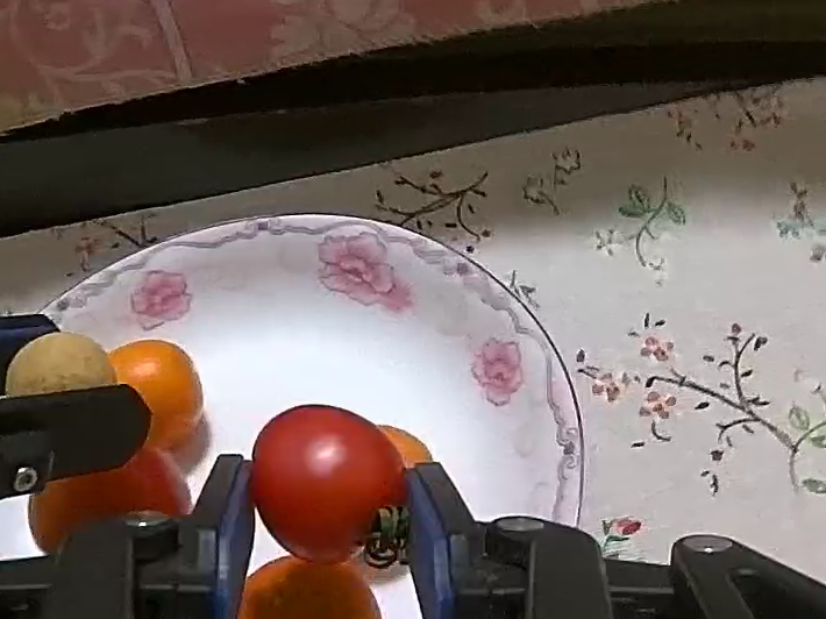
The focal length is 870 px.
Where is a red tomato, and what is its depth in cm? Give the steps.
Position in the image: (328, 479)
Opposite edges: (269, 531), (373, 425)
Size in the image = √((373 - 269)² + (531 - 425)²) = 148 px
Actual size ≈ 2.4 cm
Distance from the camera = focal length · actual size / size in the image = 870 · 2.4 / 148 = 14.1 cm
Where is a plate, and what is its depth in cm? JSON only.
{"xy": [314, 276], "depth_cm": 26.6}
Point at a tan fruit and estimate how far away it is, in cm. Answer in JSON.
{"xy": [61, 365], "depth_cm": 17.6}
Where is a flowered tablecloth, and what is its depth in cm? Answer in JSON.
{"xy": [780, 357], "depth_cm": 22.7}
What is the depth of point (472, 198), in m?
0.29
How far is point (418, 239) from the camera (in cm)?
24.8
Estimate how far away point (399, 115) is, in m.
0.29
